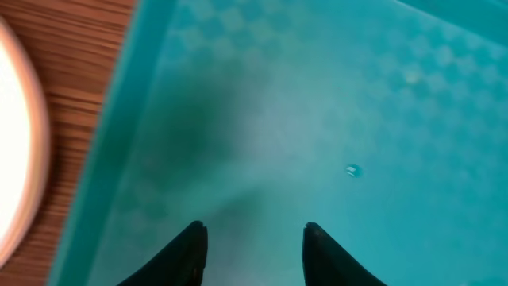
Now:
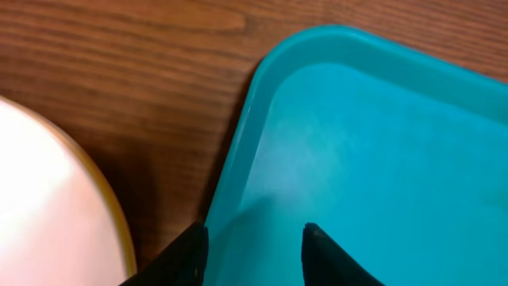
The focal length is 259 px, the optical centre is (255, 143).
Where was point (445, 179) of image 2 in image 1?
[367, 68]
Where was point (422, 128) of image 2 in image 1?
[347, 17]
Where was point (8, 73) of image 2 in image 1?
out of view
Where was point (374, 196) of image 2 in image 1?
[294, 80]
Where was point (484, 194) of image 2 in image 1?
[403, 85]
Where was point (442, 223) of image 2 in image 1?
[360, 110]
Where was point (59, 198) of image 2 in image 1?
out of view
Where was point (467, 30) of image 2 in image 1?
out of view
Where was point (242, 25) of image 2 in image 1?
out of view
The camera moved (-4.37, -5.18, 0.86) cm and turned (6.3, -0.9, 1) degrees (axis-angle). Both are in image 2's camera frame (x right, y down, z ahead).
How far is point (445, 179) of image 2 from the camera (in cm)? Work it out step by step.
Match in image 1: (367, 68)
Lens distortion: small
With the camera's turn undone = (367, 68) rotated by (-6.3, 0.9, -1) degrees = (368, 96)
Disparity in y = 96 - 179 = -83 px
Pixels from centre = 96 - 143 = -47 px
Depth = (focal length * move down - pixels from centre * move ahead) / disparity = (259 * (-5.18) - (-47) * 0.86) / (-83) = (-1341.62 - (-40.42)) / (-83) = -1301.2 / (-83) = 15.7 cm
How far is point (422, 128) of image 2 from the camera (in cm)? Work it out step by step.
Match in image 1: (347, 17)
Lens distortion: small
With the camera's turn undone = (347, 17) rotated by (-6.3, 0.9, -1) degrees = (345, 48)
Disparity in y = 48 - 128 = -80 px
Pixels from centre = 48 - 143 = -95 px
Depth = (focal length * move down - pixels from centre * move ahead) / disparity = (259 * (-5.18) - (-95) * 0.86) / (-80) = (-1341.62 - (-81.7)) / (-80) = -1259.92 / (-80) = 15.7 cm
